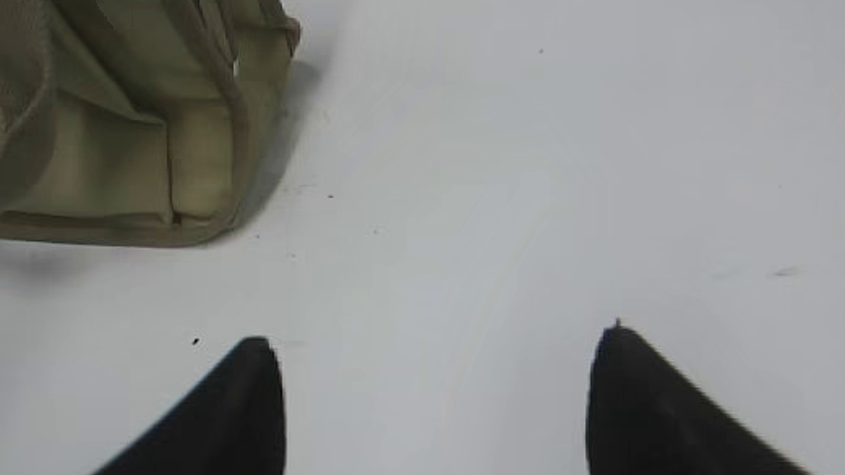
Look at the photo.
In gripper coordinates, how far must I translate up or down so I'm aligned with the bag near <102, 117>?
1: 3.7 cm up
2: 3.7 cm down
2
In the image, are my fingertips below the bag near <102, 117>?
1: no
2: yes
2
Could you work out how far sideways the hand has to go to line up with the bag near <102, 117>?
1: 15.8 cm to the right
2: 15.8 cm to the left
2
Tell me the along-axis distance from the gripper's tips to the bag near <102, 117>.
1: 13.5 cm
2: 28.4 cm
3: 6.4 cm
2
